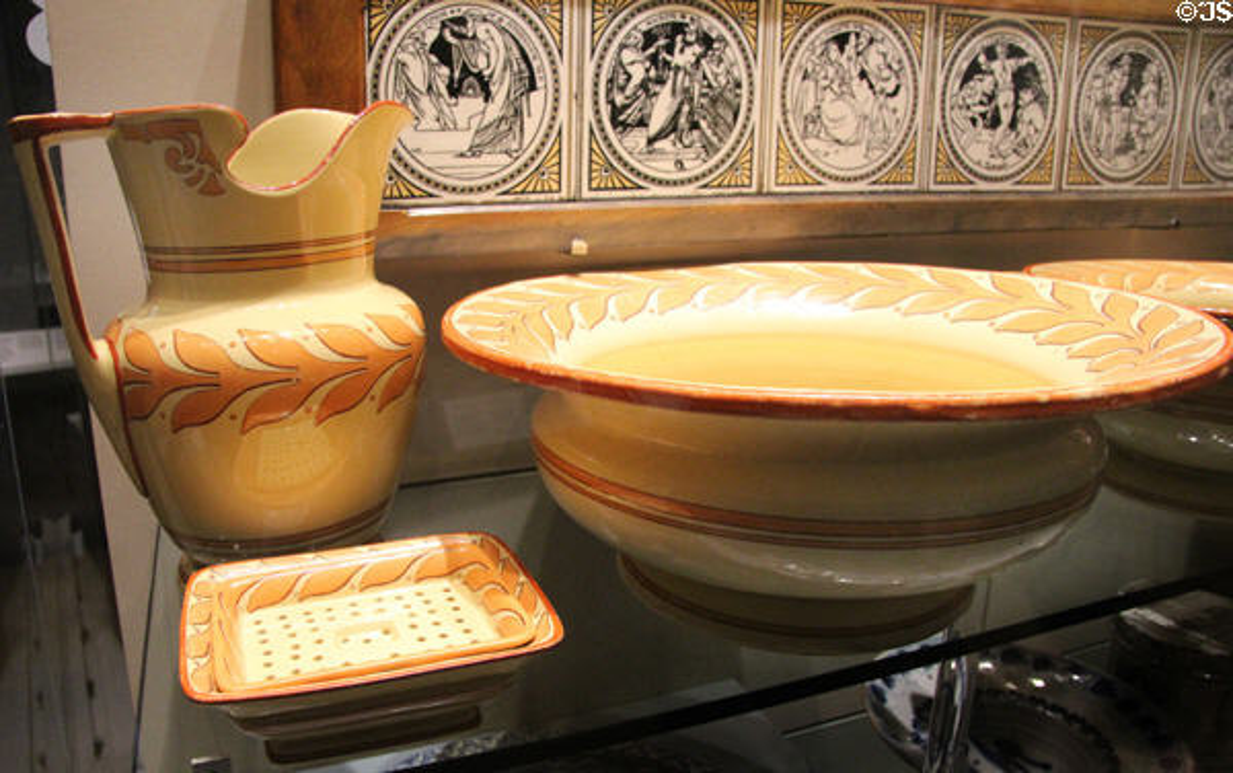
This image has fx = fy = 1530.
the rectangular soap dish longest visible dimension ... 17.3 cm
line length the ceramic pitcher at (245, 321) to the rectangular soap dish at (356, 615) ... 16.2 cm
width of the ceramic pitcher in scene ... 23.5 cm
